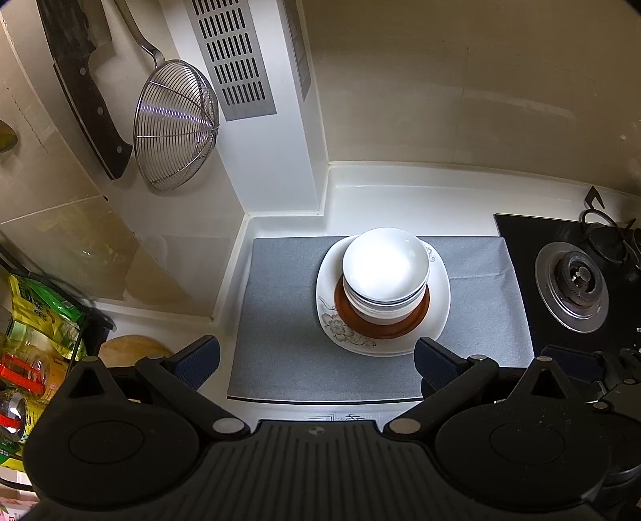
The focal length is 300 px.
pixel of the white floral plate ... [341, 325]
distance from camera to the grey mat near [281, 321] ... 486 millimetres
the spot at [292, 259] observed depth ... 542 millimetres
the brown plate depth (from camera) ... 421 millimetres
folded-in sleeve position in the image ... Folded-in sleeve not visible
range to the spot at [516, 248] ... 501 millimetres
